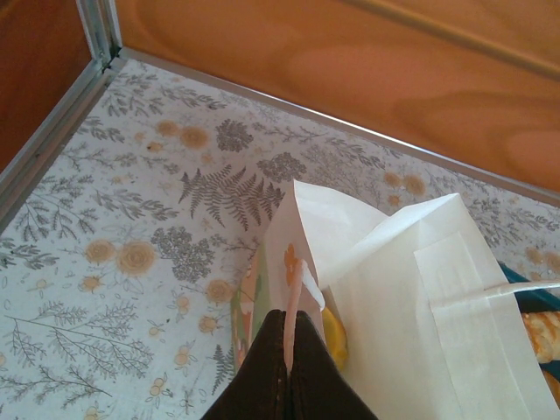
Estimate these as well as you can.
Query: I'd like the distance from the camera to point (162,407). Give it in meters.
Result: About 0.340 m
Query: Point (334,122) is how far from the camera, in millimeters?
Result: About 585 mm
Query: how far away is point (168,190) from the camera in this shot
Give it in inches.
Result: About 17.8 in
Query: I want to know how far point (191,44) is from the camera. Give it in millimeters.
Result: About 551 mm
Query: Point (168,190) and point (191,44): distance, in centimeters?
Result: About 26.2 cm
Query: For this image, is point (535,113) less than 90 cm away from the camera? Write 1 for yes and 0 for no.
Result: 1
